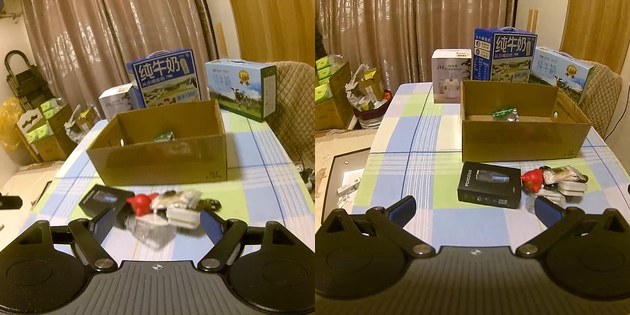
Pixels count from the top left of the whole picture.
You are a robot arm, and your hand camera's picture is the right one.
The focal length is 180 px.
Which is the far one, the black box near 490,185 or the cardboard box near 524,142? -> the cardboard box
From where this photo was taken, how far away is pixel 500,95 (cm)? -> about 55.0 centimeters
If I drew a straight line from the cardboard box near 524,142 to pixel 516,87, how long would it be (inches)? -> about 8.6 inches
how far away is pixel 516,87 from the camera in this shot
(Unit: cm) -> about 53.1 centimeters
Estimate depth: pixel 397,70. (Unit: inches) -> about 58.5 inches
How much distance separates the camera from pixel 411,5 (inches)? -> about 39.3 inches
